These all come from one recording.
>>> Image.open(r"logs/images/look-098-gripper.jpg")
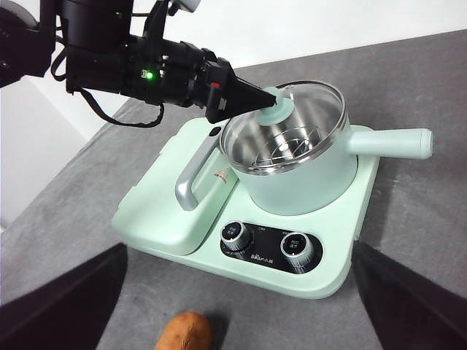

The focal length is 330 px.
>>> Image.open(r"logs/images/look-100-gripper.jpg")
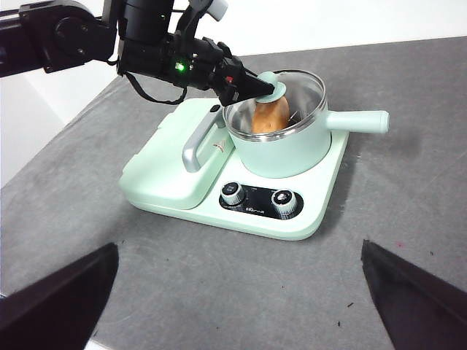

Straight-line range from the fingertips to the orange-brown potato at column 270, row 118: 38.8 centimeters.
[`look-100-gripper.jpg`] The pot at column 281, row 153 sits 35.8 centimeters from the gripper's fingertips.
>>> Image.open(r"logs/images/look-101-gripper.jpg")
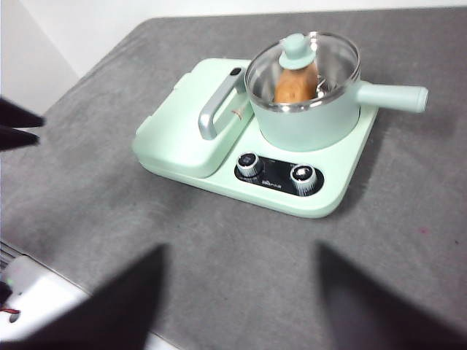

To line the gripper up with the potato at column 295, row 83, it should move 7.8 centimeters right and 2.4 centimeters up.
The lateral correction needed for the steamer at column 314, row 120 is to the right.
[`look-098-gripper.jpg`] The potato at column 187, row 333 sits 37.0 centimeters from the camera.
